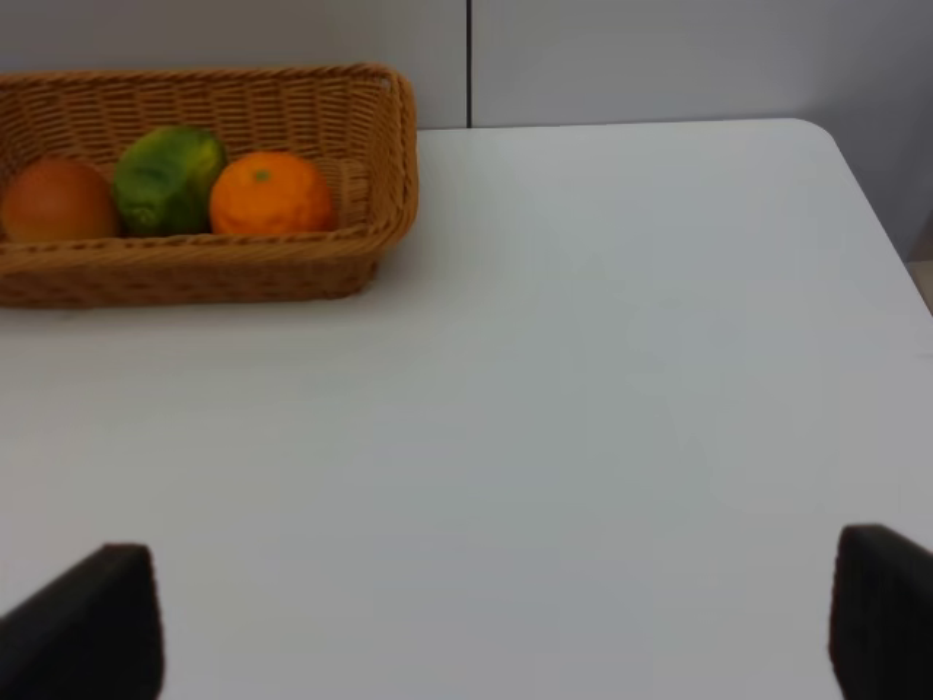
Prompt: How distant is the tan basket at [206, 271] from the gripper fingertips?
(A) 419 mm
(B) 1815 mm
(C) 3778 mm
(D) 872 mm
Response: A

